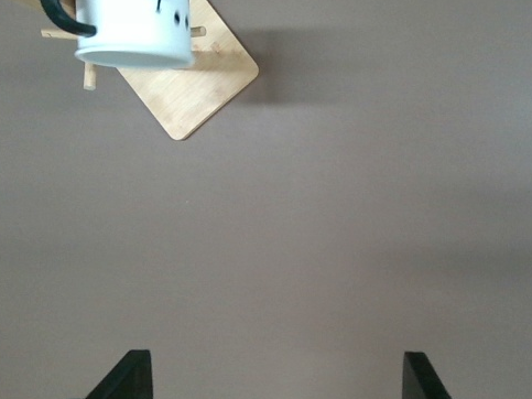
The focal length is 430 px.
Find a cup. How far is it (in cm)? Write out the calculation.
Location: (130, 23)
Opposite edges: (42, 6), (188, 6)
Span in pixels = 188 - 42 = 146 px
Actual span ~ 10.3 cm
Depth = focal length * actual span / span in pixels = 430 * 10.3 / 146 = 30.3 cm
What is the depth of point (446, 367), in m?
0.627
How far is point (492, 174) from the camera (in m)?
0.580
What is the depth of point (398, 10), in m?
0.560
